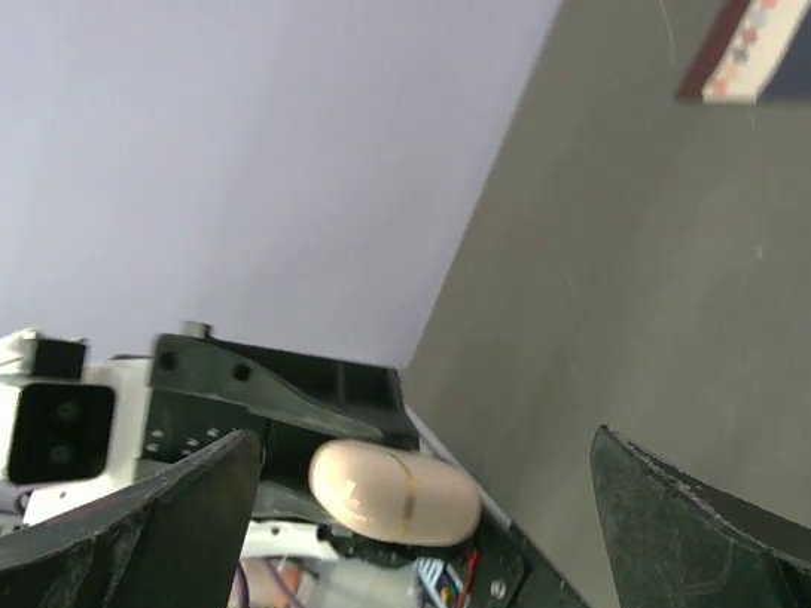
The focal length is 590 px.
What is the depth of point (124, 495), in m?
0.10
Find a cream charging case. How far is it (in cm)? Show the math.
Position in the image: (395, 492)
Edge pixels: (308, 478), (480, 513)
Apparent size = √((480 - 308)² + (513 - 478)²) = 176 px
Physical size ≈ 5.5 cm
Depth = focal length · physical size / apparent size = 590 · 5.5 / 176 = 18.4 cm
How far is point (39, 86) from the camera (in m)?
0.56
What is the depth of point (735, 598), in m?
0.08
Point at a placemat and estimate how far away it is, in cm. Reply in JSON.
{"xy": [798, 52], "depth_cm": 40.8}
